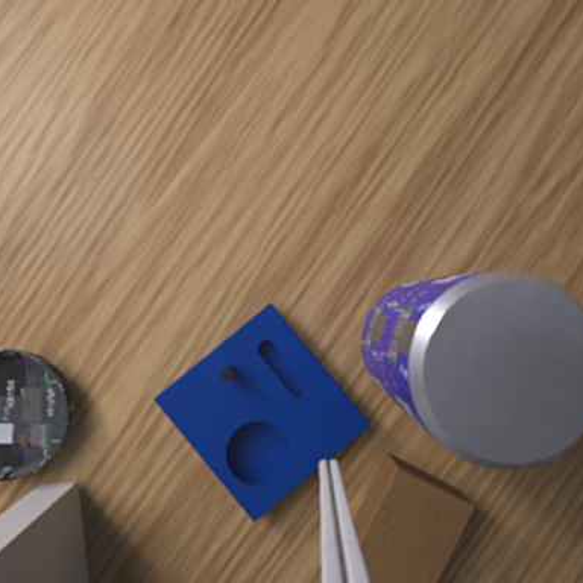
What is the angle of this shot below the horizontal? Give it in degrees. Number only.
89
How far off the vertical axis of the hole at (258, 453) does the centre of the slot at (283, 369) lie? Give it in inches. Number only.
2.0
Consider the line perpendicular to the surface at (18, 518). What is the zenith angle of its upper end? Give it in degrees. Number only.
90
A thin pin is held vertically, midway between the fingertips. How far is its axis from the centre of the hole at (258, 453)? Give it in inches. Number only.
1.8
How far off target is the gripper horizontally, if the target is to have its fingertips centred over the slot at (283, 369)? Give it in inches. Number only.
0.8
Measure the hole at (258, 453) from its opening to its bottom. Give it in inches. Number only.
0.5
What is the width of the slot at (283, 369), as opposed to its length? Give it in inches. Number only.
0.4
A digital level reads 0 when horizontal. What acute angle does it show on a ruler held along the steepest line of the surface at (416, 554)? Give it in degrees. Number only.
0
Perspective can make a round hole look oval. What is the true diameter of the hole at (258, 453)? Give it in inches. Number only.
1.5
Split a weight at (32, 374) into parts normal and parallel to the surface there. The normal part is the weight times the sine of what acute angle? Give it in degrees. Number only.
90
